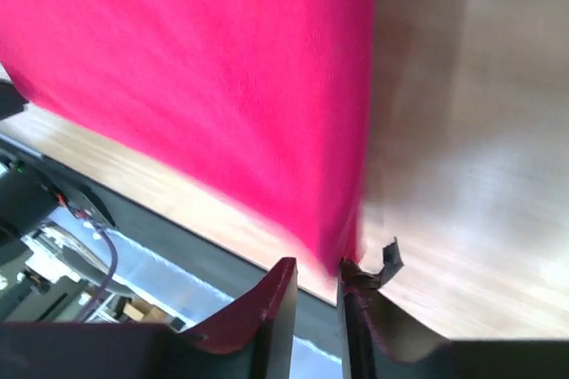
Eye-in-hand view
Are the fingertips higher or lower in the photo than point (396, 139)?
lower
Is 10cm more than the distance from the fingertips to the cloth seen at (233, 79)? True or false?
true
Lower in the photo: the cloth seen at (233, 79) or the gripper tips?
the gripper tips
